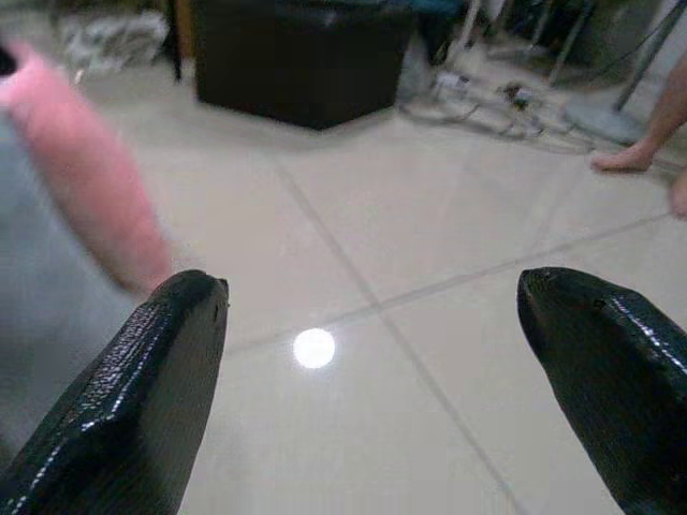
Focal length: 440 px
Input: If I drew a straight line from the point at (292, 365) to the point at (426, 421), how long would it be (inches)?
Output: 8.5 inches
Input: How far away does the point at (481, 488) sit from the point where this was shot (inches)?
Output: 22.7 inches
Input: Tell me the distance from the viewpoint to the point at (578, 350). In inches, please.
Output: 3.1 inches
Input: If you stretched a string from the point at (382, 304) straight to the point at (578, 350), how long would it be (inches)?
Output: 28.0 inches
